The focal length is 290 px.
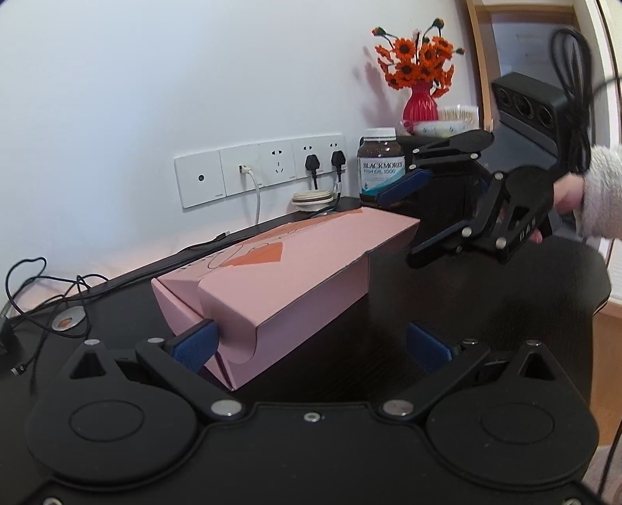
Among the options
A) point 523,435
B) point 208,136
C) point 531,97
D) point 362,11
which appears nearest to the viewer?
point 523,435

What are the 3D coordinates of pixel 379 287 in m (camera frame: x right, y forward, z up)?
(0.073, 0.307, -0.037)

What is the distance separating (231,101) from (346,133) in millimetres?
322

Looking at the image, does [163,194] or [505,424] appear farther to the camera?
[163,194]

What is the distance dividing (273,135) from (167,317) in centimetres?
44.3

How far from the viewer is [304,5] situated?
0.524 metres

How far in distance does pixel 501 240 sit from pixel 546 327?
0.420ft

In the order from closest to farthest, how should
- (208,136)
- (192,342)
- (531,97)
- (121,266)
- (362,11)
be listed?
(192,342)
(531,97)
(121,266)
(208,136)
(362,11)

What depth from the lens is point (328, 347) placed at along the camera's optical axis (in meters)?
0.226

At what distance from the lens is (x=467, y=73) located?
3.785ft

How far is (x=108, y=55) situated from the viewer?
308 mm

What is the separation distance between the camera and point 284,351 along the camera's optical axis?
0.215m

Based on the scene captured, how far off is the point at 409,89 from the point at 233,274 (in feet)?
3.219

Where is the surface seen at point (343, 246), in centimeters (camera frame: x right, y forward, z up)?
(2.0, 18.4, 0.4)

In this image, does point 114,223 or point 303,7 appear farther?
point 303,7

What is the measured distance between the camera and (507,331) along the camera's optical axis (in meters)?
0.208

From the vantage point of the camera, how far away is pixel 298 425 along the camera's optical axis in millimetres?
54

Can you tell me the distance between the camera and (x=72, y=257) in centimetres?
34.9

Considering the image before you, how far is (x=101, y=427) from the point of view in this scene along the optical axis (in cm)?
4.1

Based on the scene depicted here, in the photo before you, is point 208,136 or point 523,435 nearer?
point 523,435

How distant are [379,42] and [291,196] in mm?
584

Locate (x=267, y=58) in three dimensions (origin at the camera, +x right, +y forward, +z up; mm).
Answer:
(-91, 507, 402)

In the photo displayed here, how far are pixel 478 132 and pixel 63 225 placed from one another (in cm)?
55.6
